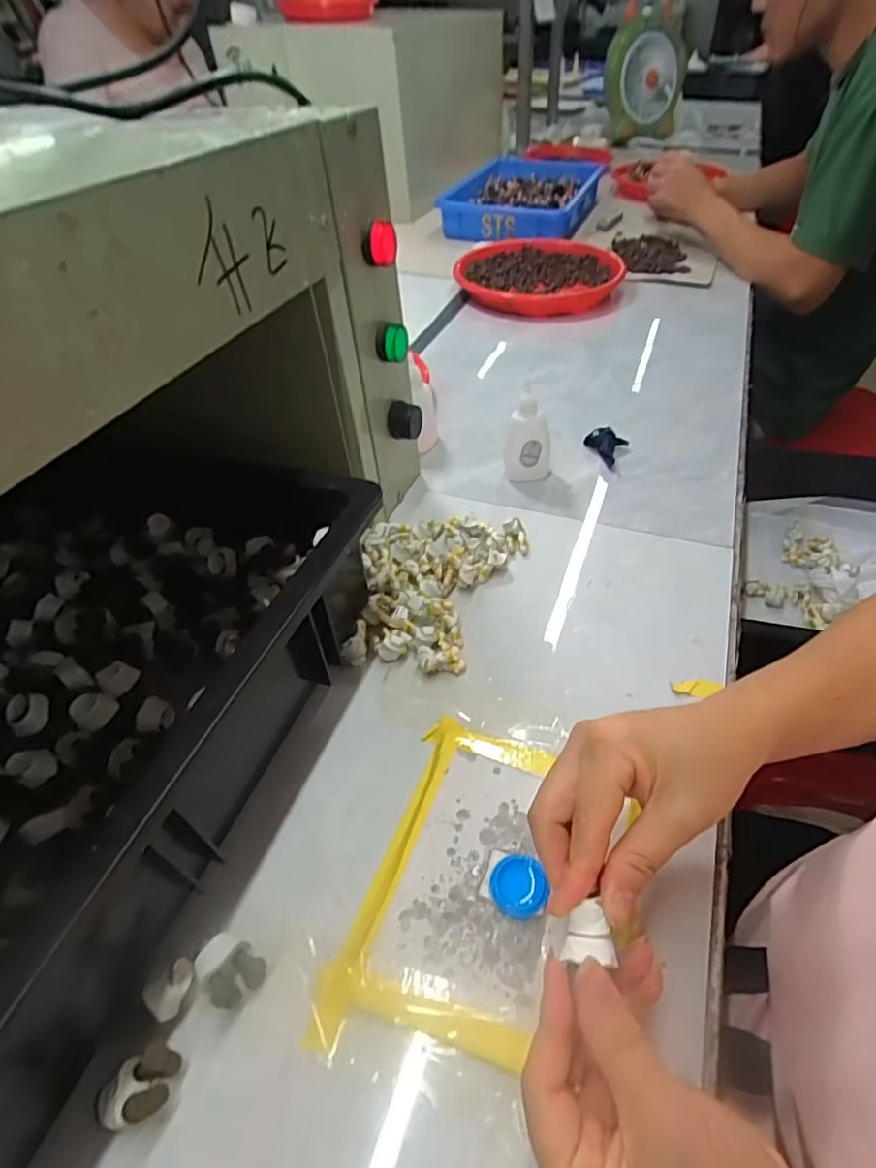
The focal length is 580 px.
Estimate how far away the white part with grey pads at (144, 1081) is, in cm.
24.1
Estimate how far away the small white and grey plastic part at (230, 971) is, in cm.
27.1
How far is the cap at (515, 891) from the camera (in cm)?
29.8
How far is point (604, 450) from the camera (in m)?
0.567
